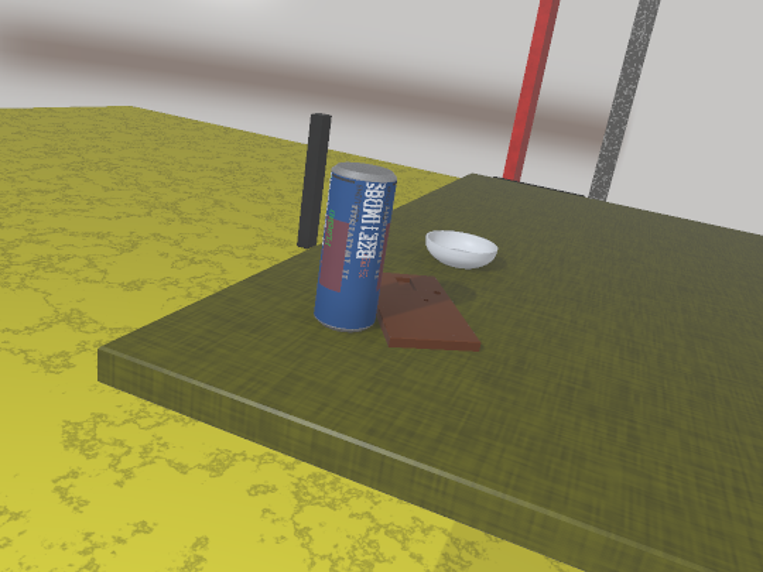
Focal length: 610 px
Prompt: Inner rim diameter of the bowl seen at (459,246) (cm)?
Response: 8.3

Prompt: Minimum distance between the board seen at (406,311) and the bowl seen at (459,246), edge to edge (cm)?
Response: 5.7

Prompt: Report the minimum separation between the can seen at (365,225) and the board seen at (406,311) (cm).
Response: 0.4

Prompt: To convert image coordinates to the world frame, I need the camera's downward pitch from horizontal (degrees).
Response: 21

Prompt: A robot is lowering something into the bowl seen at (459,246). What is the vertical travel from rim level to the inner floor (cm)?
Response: 2.0

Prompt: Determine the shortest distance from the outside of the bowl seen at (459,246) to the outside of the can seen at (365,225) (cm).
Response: 18.1

